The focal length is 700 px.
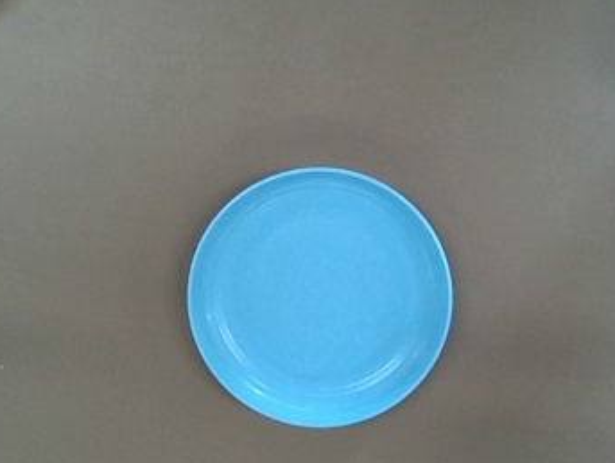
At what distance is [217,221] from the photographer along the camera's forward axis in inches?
20.36

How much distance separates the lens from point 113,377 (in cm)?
55.6

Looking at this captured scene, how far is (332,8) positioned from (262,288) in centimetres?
21.5

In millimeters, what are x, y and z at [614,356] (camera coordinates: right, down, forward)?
(242, 98, 536)

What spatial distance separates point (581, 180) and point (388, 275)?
6.41 inches

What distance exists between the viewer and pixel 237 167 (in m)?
0.533

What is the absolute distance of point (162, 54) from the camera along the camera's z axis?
1.725ft

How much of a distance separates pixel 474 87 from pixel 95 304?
1.101 feet

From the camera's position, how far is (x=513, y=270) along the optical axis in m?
0.532

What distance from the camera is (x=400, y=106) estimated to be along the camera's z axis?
52.2 centimetres

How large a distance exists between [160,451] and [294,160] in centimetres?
26.0

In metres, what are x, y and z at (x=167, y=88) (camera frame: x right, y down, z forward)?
(-0.104, -0.106, 0.528)

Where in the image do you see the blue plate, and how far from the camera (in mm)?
[320,297], 537 mm

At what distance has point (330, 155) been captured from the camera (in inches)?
20.82

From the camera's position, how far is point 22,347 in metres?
0.557
